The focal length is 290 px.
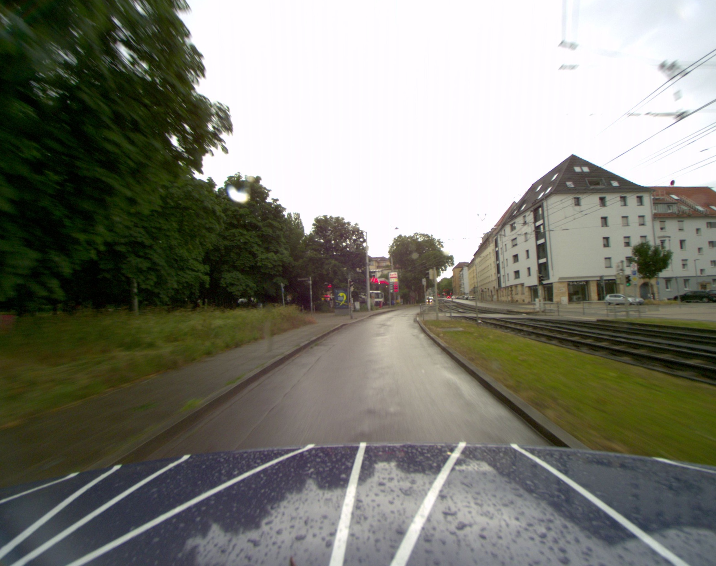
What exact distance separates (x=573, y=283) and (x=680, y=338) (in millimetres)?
37359

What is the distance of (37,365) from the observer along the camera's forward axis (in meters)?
5.45

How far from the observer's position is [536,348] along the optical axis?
8781mm

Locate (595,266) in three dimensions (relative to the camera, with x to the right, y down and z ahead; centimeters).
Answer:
(3490, -237, 4255)

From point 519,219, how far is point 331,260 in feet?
124

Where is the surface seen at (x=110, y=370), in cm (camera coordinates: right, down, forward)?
(-478, 170, 570)

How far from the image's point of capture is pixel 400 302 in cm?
6890

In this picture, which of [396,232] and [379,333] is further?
[396,232]

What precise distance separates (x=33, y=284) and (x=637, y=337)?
2048 cm

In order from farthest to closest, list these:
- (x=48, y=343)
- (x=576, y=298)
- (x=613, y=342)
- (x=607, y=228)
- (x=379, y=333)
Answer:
1. (x=576, y=298)
2. (x=607, y=228)
3. (x=379, y=333)
4. (x=613, y=342)
5. (x=48, y=343)

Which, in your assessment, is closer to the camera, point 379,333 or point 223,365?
point 223,365

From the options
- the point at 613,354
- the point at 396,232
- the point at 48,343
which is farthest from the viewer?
the point at 396,232

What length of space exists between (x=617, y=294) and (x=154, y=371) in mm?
57172

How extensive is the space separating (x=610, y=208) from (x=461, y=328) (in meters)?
45.7

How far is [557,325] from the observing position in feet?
53.2

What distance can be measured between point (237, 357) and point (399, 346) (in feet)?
17.1

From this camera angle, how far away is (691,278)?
144 ft

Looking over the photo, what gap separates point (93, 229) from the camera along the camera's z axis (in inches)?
258

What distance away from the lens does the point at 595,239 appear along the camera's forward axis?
42.9 meters

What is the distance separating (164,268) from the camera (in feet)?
53.0

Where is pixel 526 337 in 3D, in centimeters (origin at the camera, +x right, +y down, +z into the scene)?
(644, 210, 1101)

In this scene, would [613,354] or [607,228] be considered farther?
[607,228]

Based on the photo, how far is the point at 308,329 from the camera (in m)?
14.7
